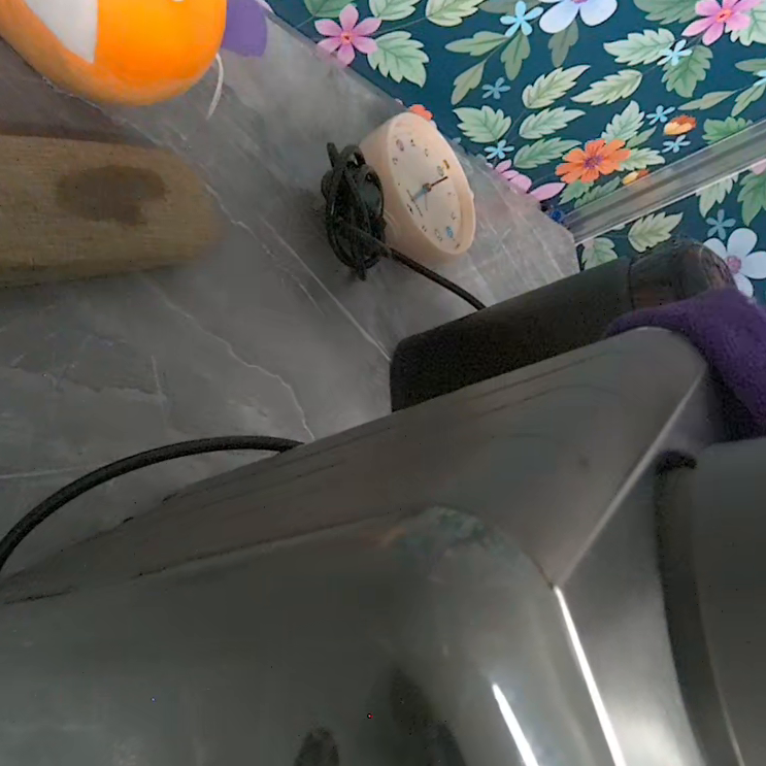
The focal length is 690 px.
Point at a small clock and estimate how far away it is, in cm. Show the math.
Location: (407, 152)
Endpoints: (399, 113), (441, 257)
Apparent span = sqrt((441 - 399)**2 + (257 - 113)**2) = 150 px
Actual span ~ 12.5 cm
Depth = focal length * actual span / apparent span = 690 * 12.5 / 150 = 57.5 cm
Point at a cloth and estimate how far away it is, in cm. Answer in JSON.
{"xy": [751, 336], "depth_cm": 19.0}
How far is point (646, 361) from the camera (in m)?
0.183
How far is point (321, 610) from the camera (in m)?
0.109
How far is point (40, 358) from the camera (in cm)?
33.6
